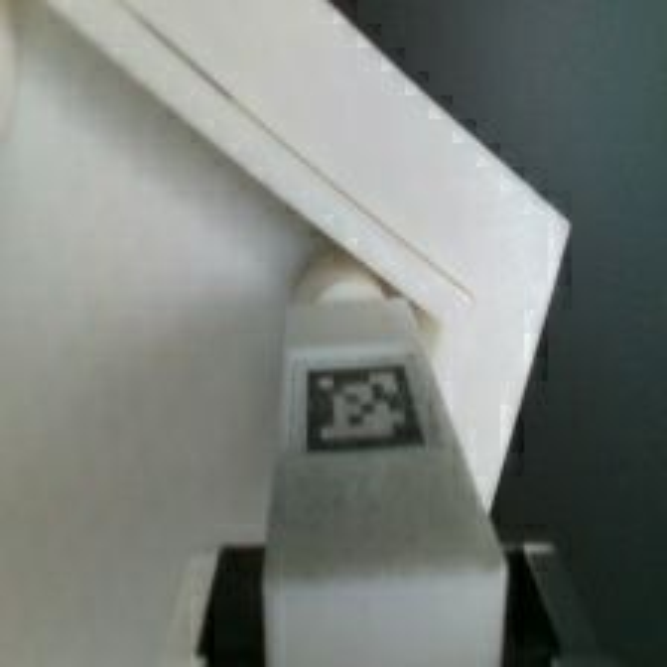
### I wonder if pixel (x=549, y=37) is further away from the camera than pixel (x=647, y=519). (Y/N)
N

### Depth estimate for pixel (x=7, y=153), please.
13.1 centimeters

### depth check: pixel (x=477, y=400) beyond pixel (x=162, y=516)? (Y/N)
N

